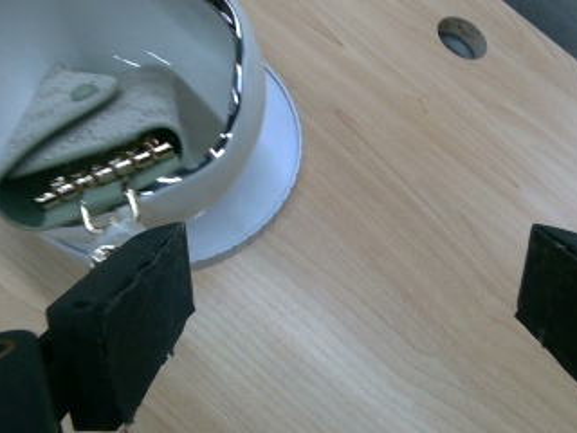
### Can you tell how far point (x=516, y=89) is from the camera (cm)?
~32.3 centimetres

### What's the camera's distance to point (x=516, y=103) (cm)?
~31.7 centimetres

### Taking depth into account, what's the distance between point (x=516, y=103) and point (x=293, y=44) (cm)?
~19.4 centimetres

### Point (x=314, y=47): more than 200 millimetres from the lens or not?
Yes

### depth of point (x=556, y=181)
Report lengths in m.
~0.292 metres

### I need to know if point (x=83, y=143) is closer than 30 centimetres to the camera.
Yes

